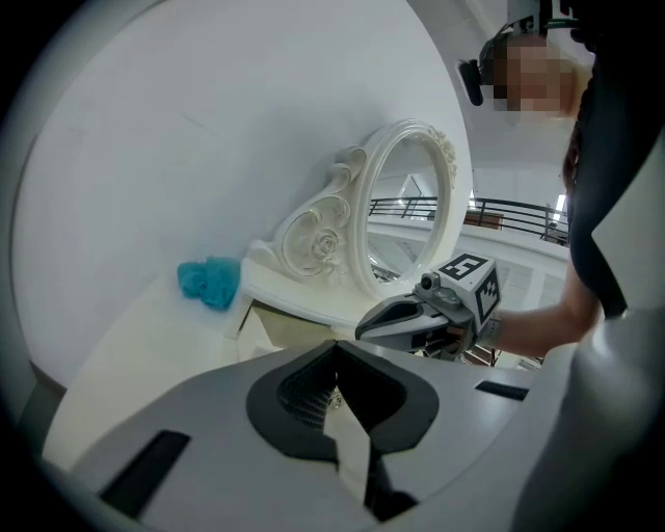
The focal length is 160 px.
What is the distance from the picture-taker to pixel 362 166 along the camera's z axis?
31.7cm

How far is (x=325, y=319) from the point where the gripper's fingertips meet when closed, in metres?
0.111

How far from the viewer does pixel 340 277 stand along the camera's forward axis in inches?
15.19

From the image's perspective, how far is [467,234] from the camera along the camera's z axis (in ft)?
8.228

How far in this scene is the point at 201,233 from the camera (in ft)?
0.760

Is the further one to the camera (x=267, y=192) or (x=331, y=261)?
(x=331, y=261)

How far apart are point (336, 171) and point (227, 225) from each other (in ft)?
0.804

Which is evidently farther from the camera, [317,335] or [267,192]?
[267,192]

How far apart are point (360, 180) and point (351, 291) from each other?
27.8 centimetres

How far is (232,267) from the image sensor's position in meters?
0.238

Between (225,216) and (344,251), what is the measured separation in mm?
261

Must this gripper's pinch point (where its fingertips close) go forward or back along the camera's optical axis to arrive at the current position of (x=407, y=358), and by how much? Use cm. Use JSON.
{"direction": "back", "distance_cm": 4.1}

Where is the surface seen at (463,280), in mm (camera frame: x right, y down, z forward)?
(150, 18, 152)

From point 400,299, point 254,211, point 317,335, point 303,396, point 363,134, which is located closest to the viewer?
point 303,396

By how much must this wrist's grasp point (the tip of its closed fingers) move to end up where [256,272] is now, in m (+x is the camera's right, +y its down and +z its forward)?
(-0.127, -0.041, 0.115)

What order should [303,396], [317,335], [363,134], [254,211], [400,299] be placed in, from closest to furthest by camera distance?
1. [303,396]
2. [400,299]
3. [317,335]
4. [254,211]
5. [363,134]

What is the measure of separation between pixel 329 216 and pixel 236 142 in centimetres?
23.6

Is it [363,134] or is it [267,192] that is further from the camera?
[363,134]

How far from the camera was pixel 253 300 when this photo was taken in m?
0.186

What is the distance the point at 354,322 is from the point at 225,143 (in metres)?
0.402

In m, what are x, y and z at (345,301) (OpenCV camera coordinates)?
(0.030, 0.101, 0.418)

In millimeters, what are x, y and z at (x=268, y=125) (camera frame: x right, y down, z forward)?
(-130, -276, 236)

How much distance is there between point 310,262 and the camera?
1.060 ft

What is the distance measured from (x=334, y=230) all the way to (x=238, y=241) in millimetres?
194

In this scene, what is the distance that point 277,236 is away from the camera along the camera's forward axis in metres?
0.286

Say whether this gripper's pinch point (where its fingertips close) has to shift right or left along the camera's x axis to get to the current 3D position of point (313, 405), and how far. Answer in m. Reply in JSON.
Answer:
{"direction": "left", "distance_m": 0.020}

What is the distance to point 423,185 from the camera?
0.556m
